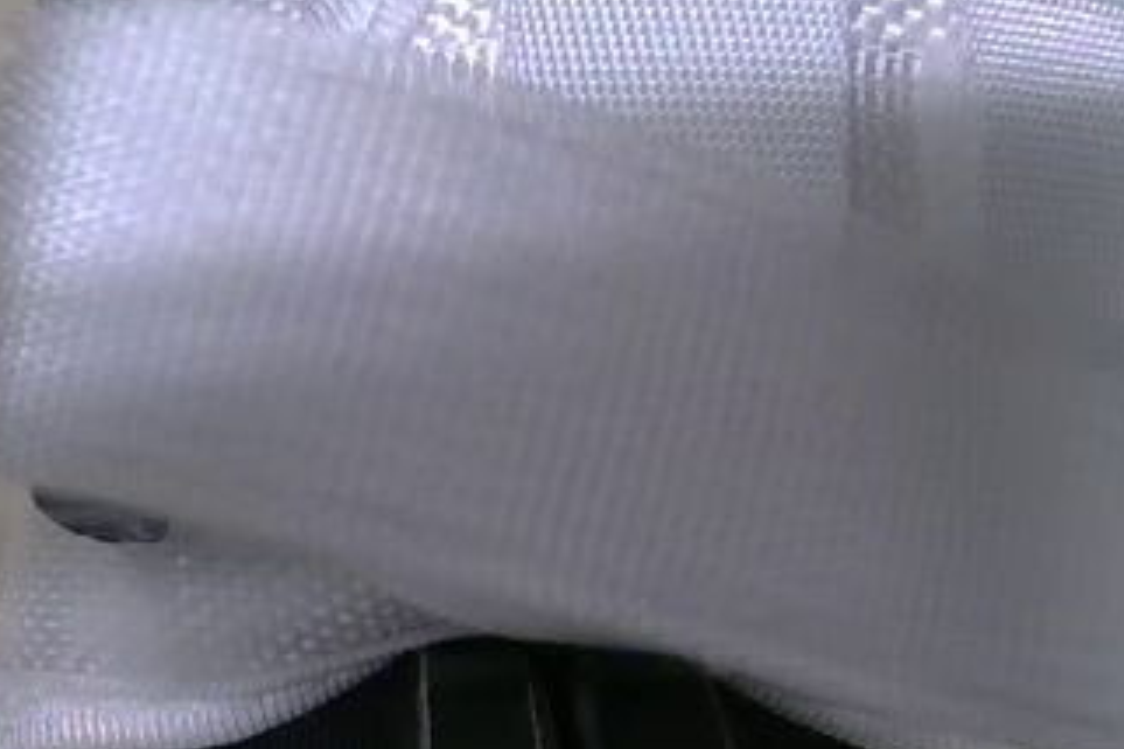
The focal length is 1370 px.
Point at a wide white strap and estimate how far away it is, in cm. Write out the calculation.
Pixel: (491, 351)
Endpoints: (687, 651), (787, 189)
Span in pixels = sqrt((787 - 687)^2 + (651 - 189)^2) = 473 px
Real span ≈ 2.5 cm
Depth = focal length * real span / span in pixels = 1370 * 2.5 / 473 = 7.2 cm
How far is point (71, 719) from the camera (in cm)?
8.7
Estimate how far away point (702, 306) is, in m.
0.07
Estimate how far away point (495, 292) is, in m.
0.07
